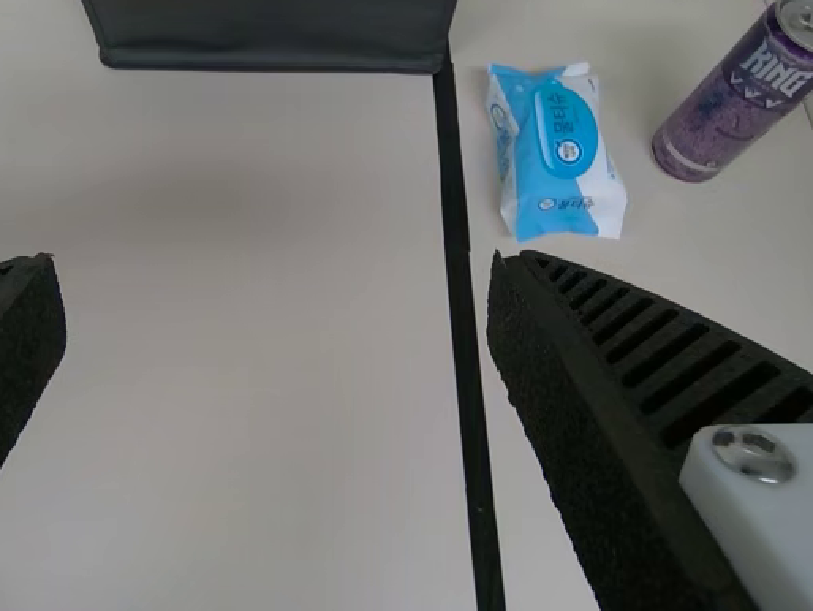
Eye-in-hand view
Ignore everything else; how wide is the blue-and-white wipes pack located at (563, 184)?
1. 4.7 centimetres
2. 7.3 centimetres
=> 2.
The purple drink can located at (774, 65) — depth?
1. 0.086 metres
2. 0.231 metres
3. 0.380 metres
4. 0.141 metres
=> 3.
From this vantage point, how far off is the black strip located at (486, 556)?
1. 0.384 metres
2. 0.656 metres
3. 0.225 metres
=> 1.
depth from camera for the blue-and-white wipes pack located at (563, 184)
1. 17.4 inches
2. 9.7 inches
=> 1.
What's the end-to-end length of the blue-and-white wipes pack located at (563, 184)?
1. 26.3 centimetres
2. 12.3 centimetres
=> 2.
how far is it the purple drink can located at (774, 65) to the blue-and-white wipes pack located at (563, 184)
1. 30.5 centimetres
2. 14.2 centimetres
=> 2.
